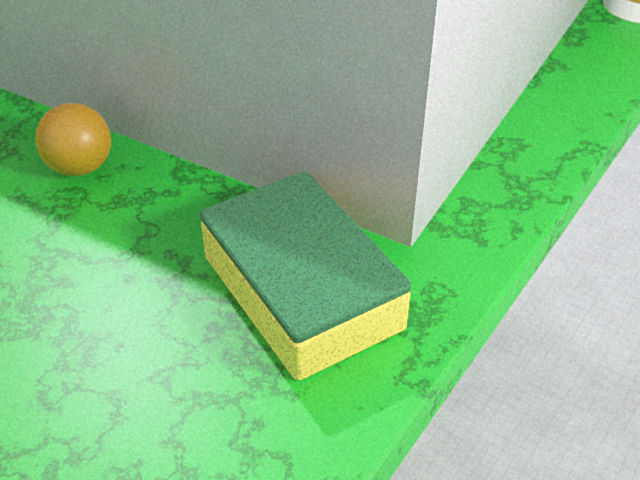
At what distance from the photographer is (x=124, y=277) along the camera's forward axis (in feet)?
1.523

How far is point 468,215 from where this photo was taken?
0.501 metres

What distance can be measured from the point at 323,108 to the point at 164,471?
19.7cm

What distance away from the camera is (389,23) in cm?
39.8

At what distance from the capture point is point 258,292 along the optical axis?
413 mm

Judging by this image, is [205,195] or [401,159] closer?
[401,159]

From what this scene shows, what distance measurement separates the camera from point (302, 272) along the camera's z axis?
0.420 metres

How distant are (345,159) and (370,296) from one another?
9.1cm

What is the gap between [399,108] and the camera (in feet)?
1.397

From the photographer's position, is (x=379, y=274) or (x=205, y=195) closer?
(x=379, y=274)

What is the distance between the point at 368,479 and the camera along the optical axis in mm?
379

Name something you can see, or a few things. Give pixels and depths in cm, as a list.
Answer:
- ball [73,139]: 49.5 cm

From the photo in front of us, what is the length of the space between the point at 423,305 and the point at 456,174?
10.0 centimetres

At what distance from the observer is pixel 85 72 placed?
534 mm

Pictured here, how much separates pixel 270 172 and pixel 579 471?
35.14 inches

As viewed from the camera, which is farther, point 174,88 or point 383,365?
point 174,88

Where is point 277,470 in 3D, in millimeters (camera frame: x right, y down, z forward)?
(-19, 101, 381)

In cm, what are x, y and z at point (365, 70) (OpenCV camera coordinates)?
(2.2, -8.2, 42.2)
